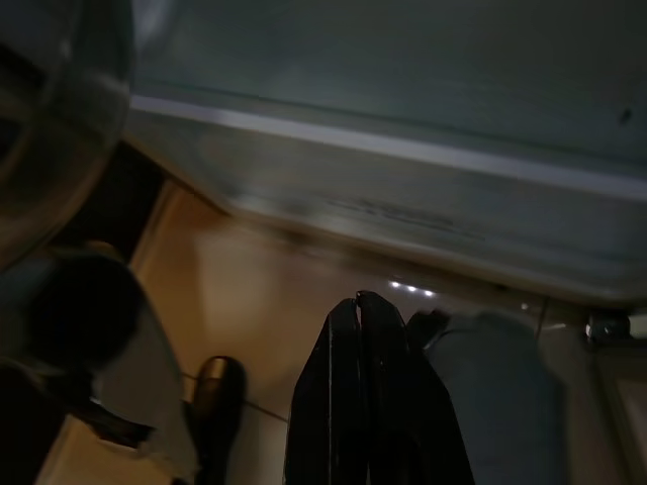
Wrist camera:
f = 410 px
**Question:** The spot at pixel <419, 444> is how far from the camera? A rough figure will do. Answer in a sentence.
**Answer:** Along the camera's viewing axis, the spot at pixel <419, 444> is 6 centimeters out.

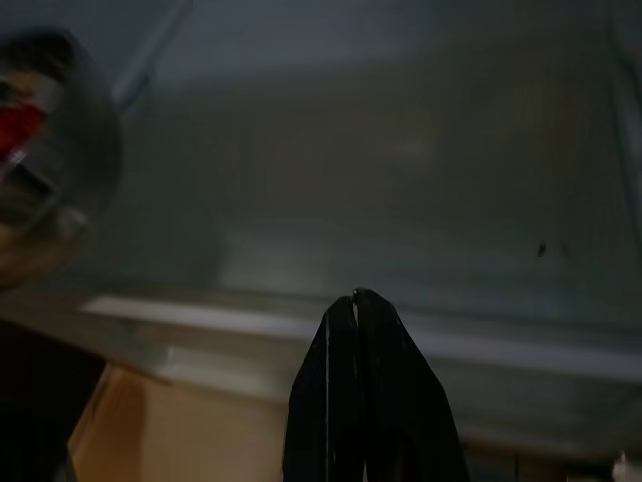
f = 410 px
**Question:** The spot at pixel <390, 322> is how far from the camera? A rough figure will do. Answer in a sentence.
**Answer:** Along the camera's viewing axis, the spot at pixel <390, 322> is 8 centimeters out.

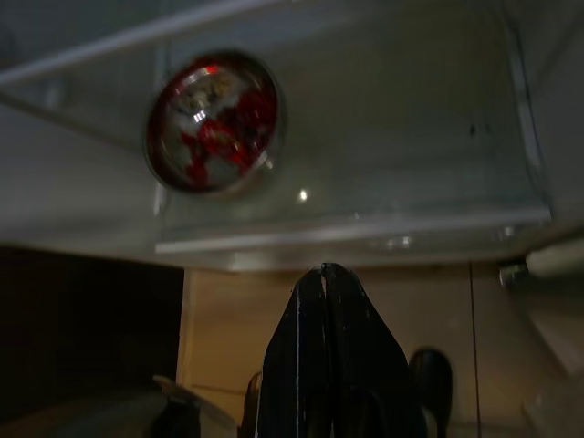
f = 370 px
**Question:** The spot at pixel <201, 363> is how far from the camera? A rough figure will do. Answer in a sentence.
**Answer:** Along the camera's viewing axis, the spot at pixel <201, 363> is 80 centimeters out.

